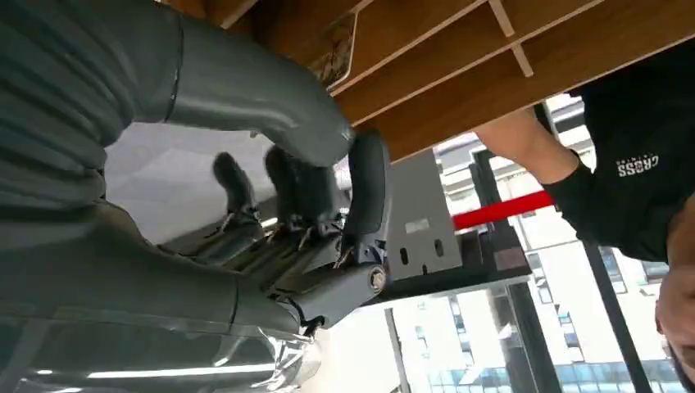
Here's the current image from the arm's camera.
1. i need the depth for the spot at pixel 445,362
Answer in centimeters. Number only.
381.0
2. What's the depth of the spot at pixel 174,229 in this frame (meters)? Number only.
3.872
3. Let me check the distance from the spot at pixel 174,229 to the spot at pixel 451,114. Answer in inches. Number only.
164.6
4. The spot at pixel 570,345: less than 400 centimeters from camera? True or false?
true
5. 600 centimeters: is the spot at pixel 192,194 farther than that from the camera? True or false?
false
